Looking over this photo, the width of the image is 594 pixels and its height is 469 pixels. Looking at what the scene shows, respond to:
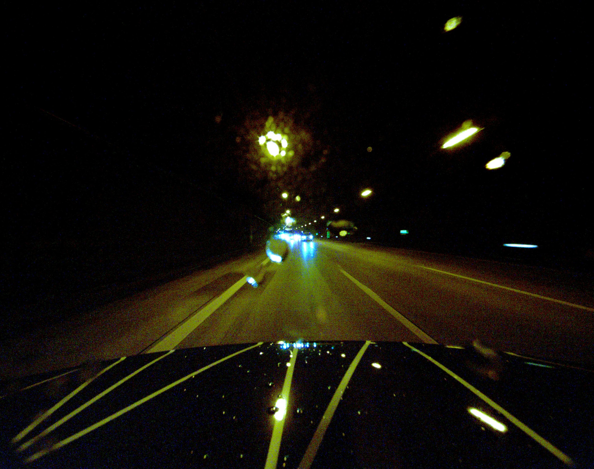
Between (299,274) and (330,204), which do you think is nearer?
(299,274)

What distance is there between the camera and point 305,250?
2040 centimetres

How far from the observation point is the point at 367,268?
932cm

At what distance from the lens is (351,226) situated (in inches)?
1531

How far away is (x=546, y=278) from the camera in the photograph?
6.56 m

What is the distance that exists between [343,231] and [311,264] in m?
34.5

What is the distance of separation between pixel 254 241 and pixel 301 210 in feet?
29.0

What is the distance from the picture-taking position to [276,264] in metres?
11.6

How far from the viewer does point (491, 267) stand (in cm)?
878

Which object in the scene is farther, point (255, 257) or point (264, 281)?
point (255, 257)

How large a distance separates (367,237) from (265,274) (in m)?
24.6

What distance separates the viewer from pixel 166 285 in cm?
726

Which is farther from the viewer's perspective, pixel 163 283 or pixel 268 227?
pixel 268 227

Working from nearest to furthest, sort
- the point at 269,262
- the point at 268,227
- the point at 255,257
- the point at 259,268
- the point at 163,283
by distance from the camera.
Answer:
1. the point at 163,283
2. the point at 259,268
3. the point at 269,262
4. the point at 255,257
5. the point at 268,227

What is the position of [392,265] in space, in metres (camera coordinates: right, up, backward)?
(4.49, -1.38, -9.90)

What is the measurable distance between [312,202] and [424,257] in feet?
54.9

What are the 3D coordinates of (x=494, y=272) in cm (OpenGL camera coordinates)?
(729, -131, -776)

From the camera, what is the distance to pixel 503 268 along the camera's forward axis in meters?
8.50

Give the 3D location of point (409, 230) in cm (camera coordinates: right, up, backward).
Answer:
(1037, 63, -1950)

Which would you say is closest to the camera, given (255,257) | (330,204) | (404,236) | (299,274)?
(299,274)

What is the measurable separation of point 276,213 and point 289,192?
16.1m

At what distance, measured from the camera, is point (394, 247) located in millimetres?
20060

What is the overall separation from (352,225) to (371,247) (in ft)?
54.1
